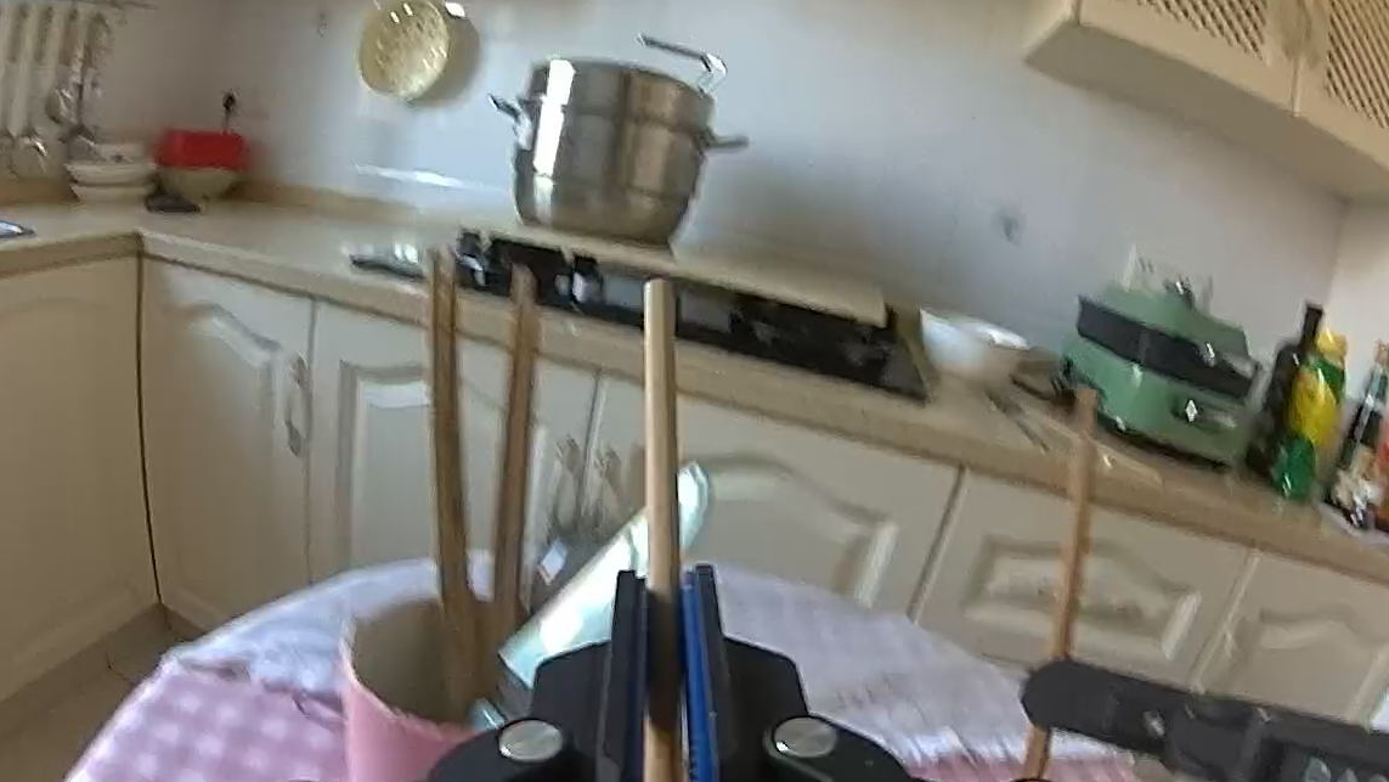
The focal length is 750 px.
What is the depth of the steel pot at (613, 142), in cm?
105.3
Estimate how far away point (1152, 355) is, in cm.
79.5
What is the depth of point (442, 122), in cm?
140.2
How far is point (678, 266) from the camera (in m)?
0.910
